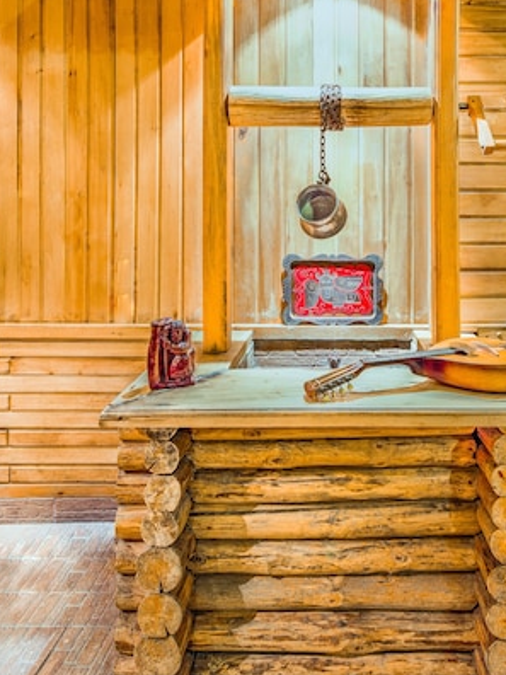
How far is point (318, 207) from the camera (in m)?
3.906
